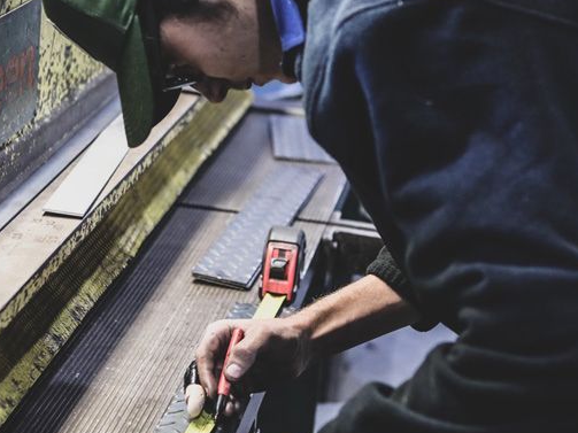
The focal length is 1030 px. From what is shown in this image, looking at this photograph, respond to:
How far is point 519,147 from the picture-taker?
0.81m

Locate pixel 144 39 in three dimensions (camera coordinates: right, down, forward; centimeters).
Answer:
(-16, -19, 113)

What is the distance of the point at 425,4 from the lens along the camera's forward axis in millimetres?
821

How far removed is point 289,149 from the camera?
2.29 metres

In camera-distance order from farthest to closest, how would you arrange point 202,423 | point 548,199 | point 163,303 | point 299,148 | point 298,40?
point 299,148 → point 163,303 → point 202,423 → point 298,40 → point 548,199

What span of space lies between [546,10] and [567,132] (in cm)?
10

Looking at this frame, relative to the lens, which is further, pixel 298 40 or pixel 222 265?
pixel 222 265

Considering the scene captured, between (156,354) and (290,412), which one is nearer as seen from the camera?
(156,354)

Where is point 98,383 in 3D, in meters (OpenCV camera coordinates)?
(-0.27, 0.24, 1.46)

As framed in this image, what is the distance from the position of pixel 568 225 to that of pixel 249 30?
45 cm

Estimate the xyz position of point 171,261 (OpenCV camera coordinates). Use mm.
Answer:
(-205, 79, 1810)

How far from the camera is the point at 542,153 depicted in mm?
803

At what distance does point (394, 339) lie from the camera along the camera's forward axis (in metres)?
3.26

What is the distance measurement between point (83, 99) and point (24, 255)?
0.54 meters

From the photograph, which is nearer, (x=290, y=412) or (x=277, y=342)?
(x=277, y=342)

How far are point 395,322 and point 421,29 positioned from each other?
2.05ft

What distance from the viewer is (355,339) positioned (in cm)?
141

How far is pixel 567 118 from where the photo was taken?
0.82 metres

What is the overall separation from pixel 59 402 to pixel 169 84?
49 centimetres

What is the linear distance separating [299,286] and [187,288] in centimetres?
19

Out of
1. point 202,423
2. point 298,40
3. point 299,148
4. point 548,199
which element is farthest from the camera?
point 299,148

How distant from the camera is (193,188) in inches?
82.4

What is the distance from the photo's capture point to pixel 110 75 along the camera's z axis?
6.75 feet
